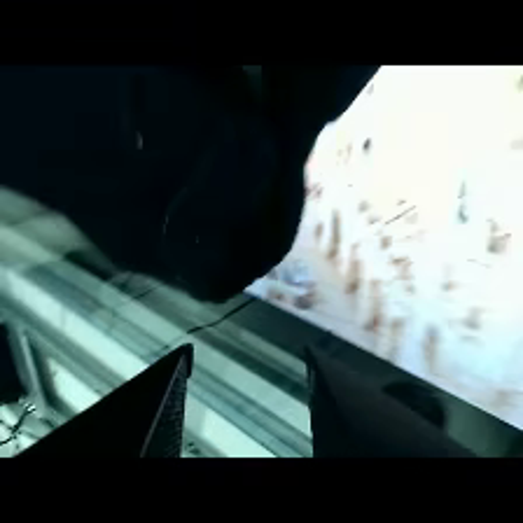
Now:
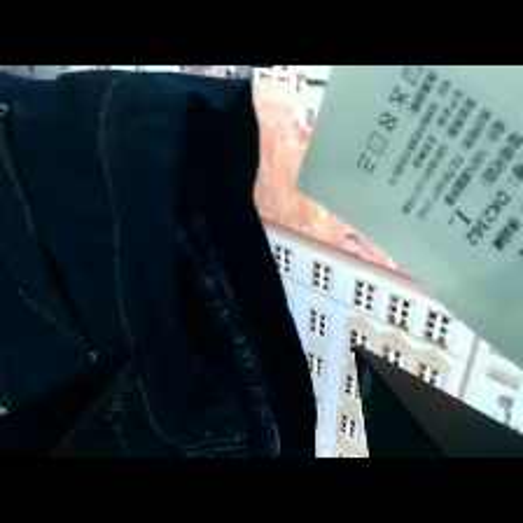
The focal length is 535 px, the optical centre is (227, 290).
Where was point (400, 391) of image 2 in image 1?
on the gripper
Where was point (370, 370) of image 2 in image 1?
on the gripper
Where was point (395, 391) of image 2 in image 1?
on the gripper
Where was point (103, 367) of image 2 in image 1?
on the gripper
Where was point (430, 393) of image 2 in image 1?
on the gripper
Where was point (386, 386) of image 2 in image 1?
on the gripper
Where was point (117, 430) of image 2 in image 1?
on the gripper
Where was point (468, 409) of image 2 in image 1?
on the gripper
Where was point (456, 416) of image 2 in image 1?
on the gripper
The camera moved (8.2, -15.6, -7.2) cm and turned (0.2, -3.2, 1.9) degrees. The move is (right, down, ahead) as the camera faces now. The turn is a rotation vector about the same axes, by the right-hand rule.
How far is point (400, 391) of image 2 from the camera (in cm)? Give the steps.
Match in image 1: it moves with the camera, so can't triangulate
Depth by eye ≈ 13.1 cm
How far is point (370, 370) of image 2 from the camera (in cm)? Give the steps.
Match in image 1: it moves with the camera, so can't triangulate
Depth by eye ≈ 14.7 cm
